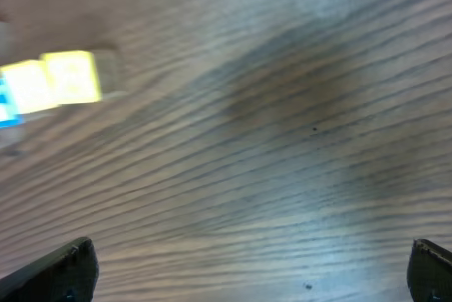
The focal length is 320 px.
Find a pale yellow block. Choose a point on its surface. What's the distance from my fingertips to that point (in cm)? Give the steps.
Where the fingertips would meet: at (249, 256), depth: about 9.5 cm
Pale yellow block: at (24, 75), depth: about 19.4 cm
Forward = object depth - fingertip depth = 19.4 - 9.5 = 9.9 cm
Right of the fingertips: about -13.6 cm
Down from the fingertips: about -7.2 cm
Straight-line distance = sqrt(forward^2 + right^2 + down^2) = sqrt(9.9^2 + (-13.6)^2 + (-7.2)^2) = 18.3 cm
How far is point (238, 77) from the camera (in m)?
0.205
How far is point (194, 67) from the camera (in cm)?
20.7
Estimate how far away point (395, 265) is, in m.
0.225
